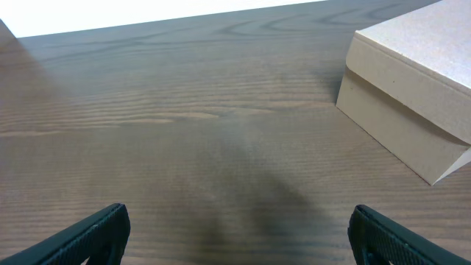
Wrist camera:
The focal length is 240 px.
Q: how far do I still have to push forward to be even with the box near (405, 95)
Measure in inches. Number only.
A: 5.2
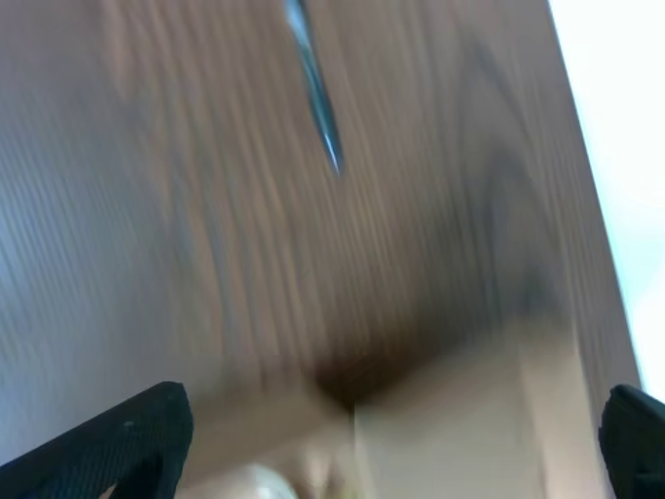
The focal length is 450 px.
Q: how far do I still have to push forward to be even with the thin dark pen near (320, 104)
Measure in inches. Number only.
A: 9.6
